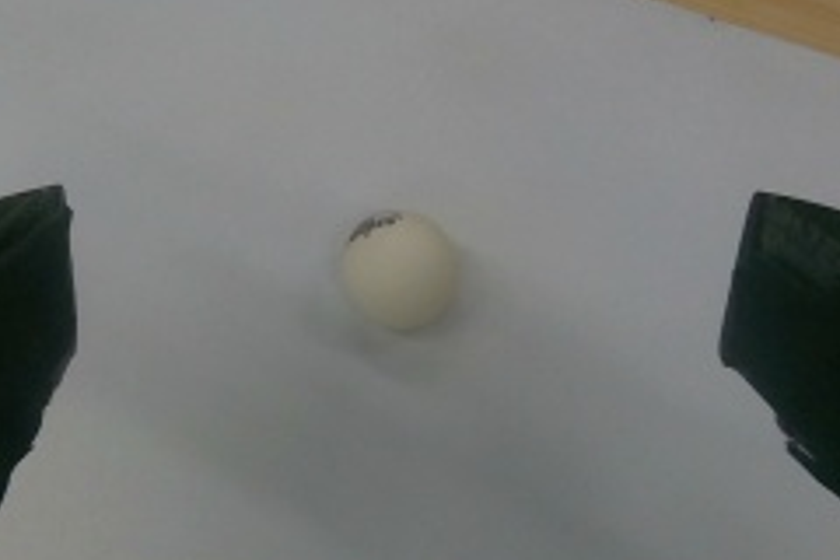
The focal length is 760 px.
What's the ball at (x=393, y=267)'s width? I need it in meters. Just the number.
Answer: 0.040
